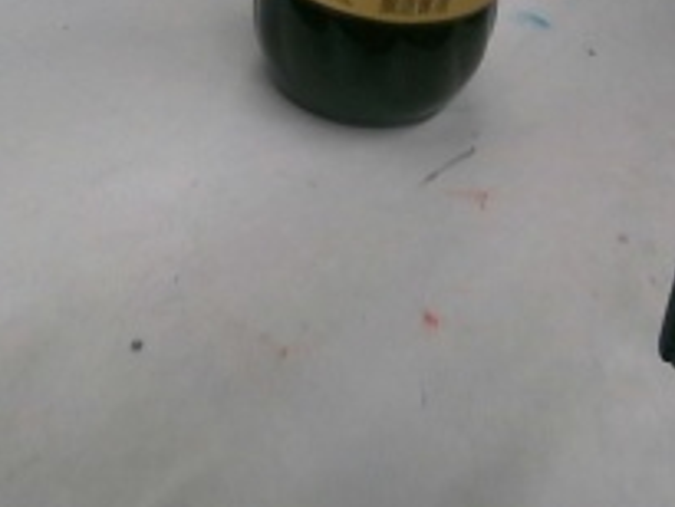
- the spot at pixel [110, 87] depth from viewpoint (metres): 0.20
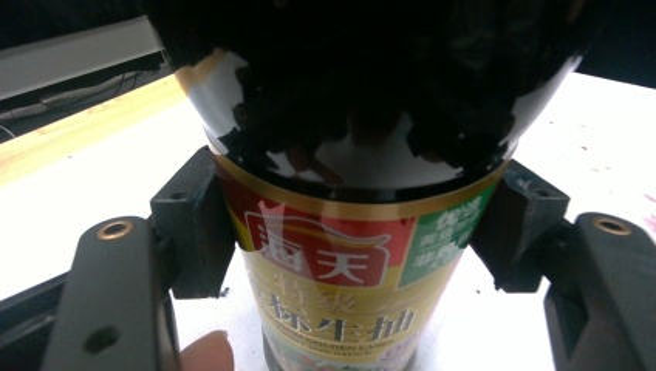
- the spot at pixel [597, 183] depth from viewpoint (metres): 0.24
